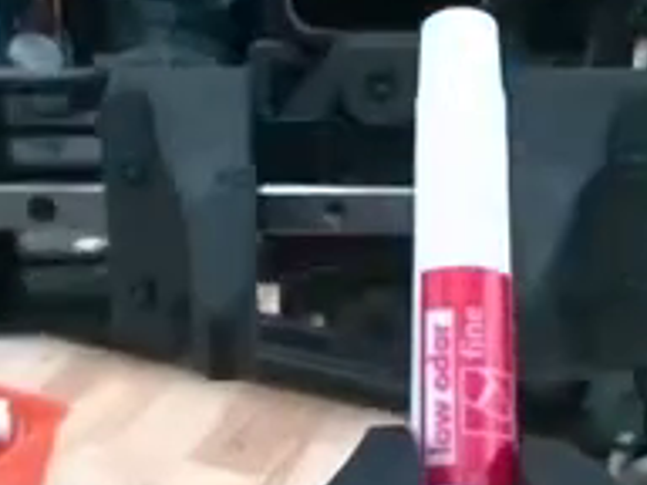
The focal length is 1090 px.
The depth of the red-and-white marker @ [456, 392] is 0.10 m.
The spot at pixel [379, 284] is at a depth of 0.23 m.
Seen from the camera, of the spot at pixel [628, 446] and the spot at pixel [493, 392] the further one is the spot at pixel [628, 446].
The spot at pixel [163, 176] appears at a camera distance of 0.20 m.
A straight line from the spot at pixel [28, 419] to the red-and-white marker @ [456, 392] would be 0.47 m long.
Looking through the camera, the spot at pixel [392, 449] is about 0.10 m away.
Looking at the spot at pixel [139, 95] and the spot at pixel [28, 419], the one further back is the spot at pixel [28, 419].
